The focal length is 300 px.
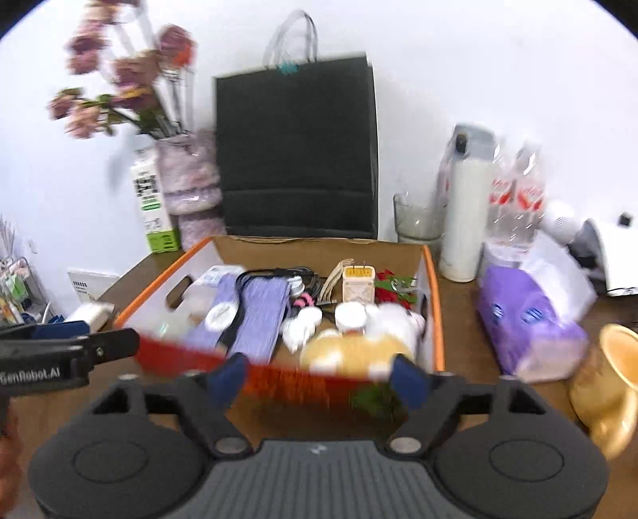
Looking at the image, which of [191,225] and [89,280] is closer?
[191,225]

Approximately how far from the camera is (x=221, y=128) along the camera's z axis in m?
0.396

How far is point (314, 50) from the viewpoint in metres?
0.378

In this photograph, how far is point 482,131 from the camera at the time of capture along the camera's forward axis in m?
0.295

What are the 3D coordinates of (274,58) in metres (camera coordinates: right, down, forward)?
(-0.081, -0.392, 0.395)

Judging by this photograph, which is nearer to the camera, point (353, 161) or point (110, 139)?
point (353, 161)

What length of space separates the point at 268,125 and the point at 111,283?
0.823 m

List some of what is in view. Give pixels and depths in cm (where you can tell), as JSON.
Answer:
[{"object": "yellow cup", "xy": [614, 379]}, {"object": "yellow-white plush toy", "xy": [359, 351], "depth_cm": 23.8}, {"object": "white flask", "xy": [467, 207], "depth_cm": 35.4}, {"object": "glass", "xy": [417, 219]}, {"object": "purple tissue pack", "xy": [526, 327], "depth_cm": 23.1}, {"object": "yellow-white charger", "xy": [359, 285], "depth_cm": 34.5}]

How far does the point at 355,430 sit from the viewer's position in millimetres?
231

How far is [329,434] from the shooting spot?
230mm

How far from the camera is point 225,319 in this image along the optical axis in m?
0.305

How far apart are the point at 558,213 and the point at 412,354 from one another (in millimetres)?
394

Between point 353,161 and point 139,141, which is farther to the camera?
point 139,141

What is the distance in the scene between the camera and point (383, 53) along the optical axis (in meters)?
0.360

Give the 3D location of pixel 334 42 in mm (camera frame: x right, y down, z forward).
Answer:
(21, -400, 365)

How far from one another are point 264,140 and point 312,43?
201 mm

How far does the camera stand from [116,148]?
0.563m

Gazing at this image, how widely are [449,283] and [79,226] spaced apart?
1.088m
